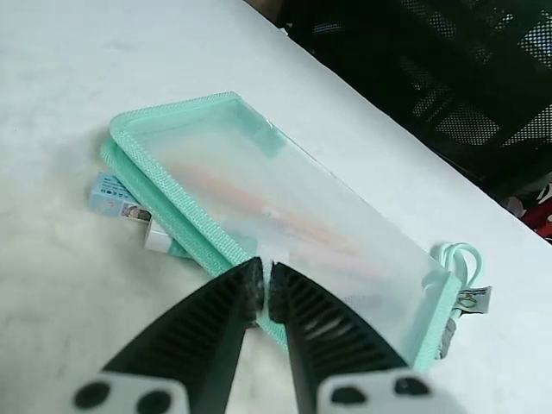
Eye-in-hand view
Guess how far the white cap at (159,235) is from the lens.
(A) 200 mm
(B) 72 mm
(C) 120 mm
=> A
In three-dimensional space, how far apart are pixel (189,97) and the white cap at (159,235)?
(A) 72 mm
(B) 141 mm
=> B
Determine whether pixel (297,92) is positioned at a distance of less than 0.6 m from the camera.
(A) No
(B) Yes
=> B
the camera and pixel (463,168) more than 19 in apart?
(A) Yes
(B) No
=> A
